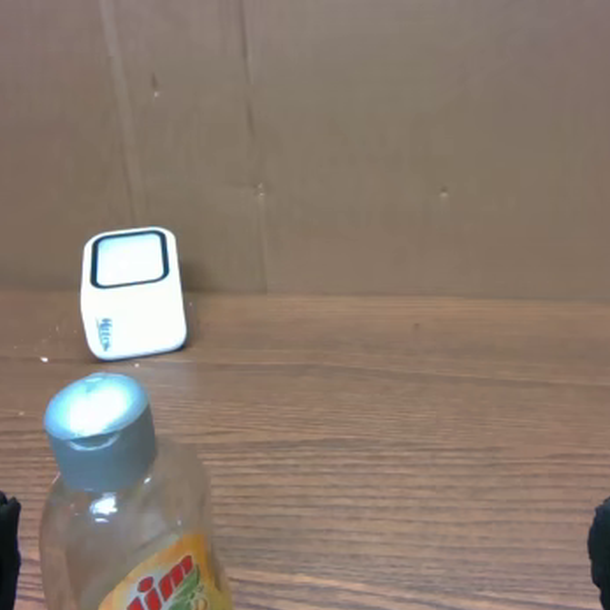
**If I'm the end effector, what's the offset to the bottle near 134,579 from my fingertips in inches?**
Head 2.3 in left, 3.1 in down and 2.2 in forward.

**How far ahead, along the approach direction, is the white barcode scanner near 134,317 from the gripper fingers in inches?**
Approximately 15.4 in.

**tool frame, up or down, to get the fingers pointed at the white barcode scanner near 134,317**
In the gripper frame, pointing straight at the white barcode scanner near 134,317 requires the gripper to move down.

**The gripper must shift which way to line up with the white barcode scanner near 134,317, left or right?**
left

